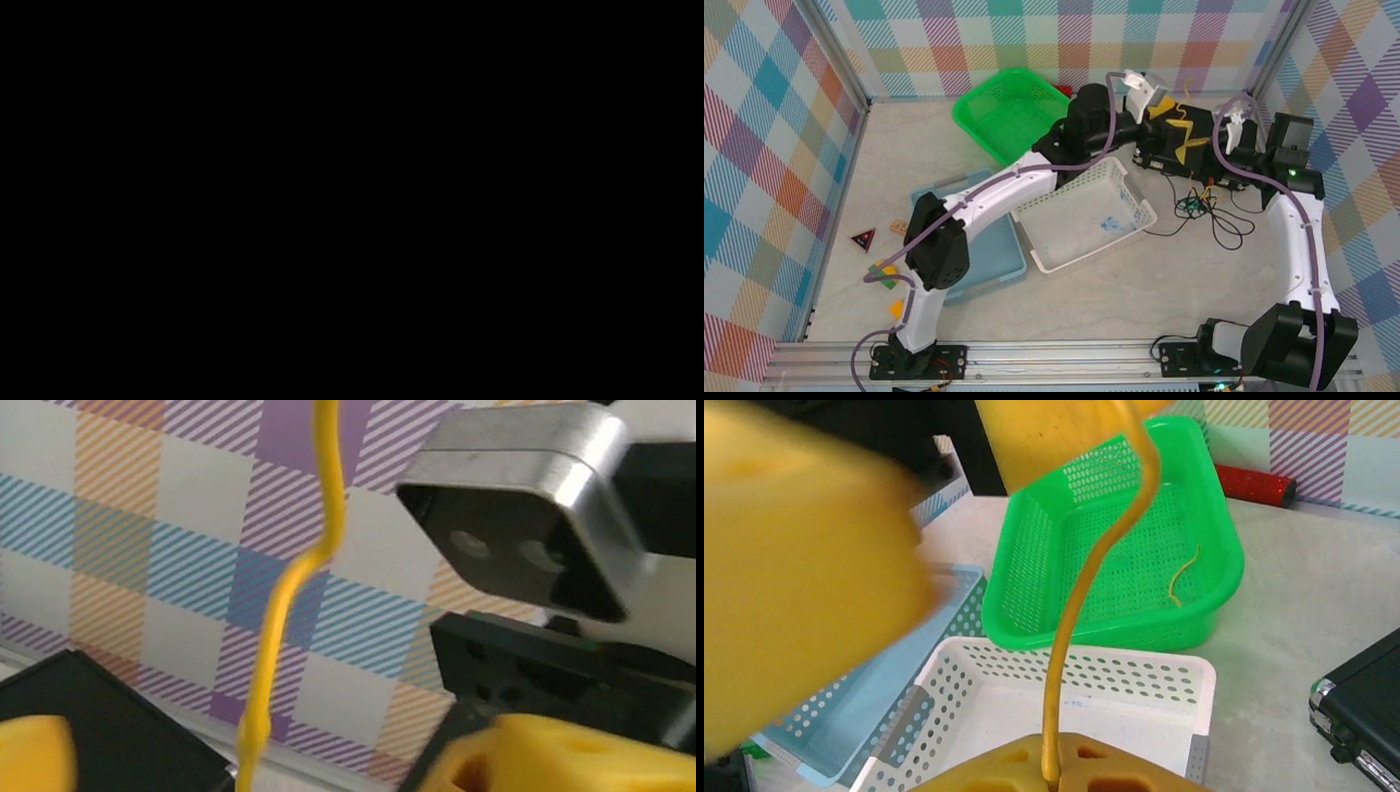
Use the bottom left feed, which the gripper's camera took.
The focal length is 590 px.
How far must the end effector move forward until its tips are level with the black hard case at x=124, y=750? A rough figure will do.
Roughly 0.26 m ahead of the tips.

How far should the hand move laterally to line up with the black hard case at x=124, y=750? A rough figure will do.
I'd say 0.11 m left.

